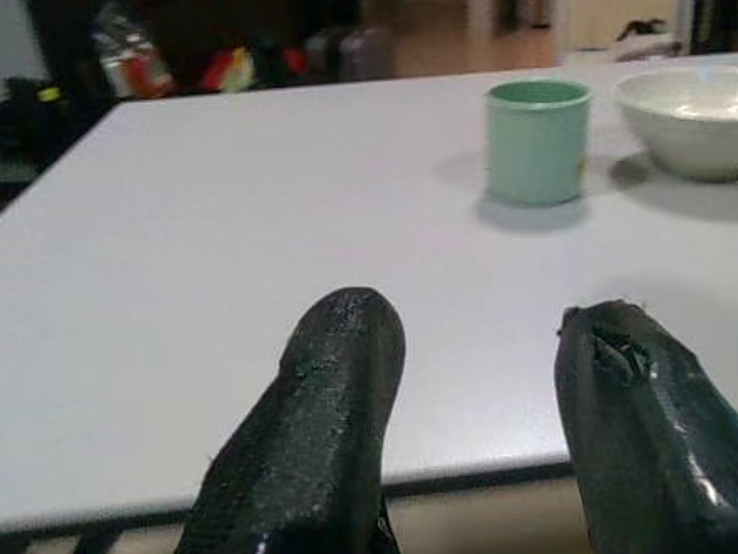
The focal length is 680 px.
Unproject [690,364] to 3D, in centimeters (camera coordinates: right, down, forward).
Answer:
(3.5, 1.0, 7.2)

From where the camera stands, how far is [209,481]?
6.7 cm

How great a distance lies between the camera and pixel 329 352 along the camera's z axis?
0.260 feet

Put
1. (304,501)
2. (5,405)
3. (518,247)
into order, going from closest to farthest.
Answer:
(304,501)
(5,405)
(518,247)

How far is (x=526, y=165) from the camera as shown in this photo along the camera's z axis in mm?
483

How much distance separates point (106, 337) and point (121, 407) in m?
0.07

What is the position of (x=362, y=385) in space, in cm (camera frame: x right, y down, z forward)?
(-0.1, 1.2, 7.4)

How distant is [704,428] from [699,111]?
1.912 ft

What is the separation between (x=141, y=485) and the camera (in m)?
0.31

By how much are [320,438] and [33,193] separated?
0.65 m

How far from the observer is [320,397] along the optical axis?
0.233 feet

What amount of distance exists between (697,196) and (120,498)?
430 mm

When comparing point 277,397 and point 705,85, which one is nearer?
point 277,397

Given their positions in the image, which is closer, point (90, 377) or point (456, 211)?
point (90, 377)

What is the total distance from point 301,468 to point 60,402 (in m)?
0.35

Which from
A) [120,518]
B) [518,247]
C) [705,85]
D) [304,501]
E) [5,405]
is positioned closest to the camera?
[304,501]

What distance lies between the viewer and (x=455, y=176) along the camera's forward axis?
0.56 metres

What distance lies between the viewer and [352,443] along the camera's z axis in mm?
66

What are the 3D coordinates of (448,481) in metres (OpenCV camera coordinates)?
(0.034, 0.087, 0.286)

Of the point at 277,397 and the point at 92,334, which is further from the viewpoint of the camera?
the point at 92,334

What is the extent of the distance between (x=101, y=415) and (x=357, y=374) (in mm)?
318

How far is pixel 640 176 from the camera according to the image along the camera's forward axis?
525 millimetres

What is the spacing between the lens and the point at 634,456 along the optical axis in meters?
0.07
